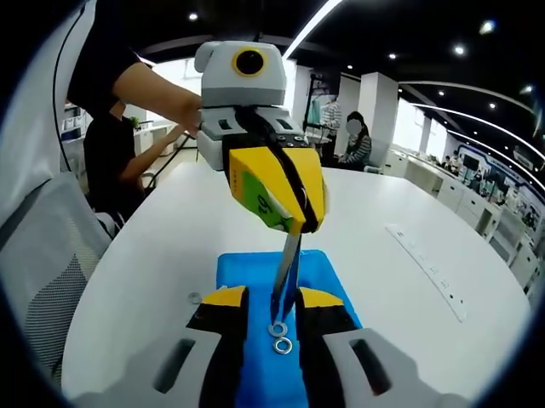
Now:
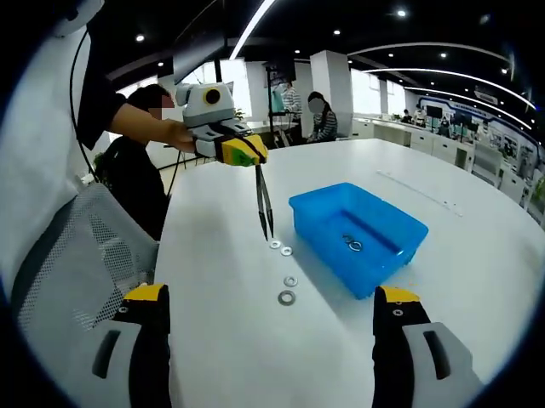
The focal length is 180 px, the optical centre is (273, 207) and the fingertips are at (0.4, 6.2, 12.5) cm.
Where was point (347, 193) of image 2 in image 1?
[315, 267]
